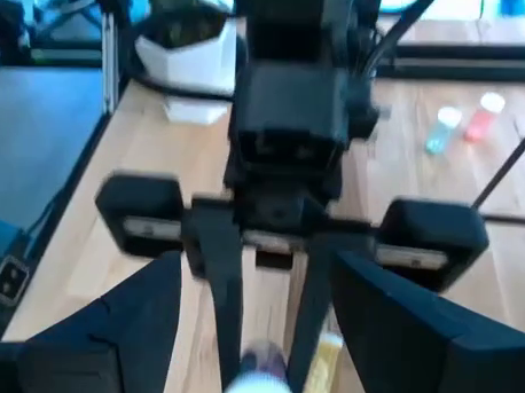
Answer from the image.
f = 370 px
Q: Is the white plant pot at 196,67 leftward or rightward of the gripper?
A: left
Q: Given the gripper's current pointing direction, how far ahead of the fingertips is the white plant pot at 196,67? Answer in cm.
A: 43.0
